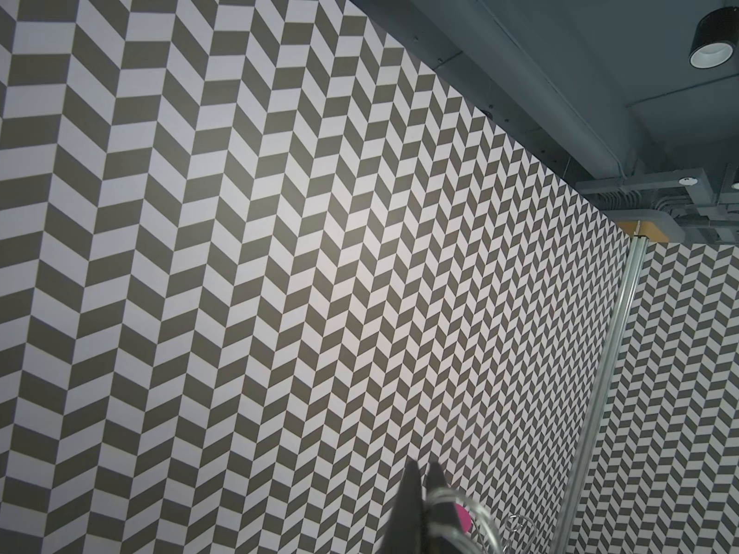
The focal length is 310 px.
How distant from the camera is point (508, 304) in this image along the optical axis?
557 millimetres

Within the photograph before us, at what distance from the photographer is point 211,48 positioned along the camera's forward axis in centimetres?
29.9

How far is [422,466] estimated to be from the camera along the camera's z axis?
20.11 inches

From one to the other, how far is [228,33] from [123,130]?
0.409 ft

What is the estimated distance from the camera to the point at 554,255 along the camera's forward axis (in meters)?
0.604

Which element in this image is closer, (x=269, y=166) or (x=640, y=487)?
(x=269, y=166)

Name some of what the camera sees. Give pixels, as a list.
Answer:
- wire (467, 511)

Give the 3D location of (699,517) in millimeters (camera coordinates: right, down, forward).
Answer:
(715, 488, 594)

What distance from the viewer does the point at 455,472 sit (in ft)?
1.823

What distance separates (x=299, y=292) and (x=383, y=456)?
0.274m

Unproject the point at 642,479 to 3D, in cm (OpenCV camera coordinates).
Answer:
(66.7, 46.2, 68.7)

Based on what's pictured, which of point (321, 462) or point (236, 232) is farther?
point (321, 462)

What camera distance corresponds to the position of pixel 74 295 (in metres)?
0.286

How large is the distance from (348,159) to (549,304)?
510mm

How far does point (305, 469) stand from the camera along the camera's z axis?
1.344 ft

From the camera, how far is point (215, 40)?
0.301 meters

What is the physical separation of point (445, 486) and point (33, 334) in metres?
0.357
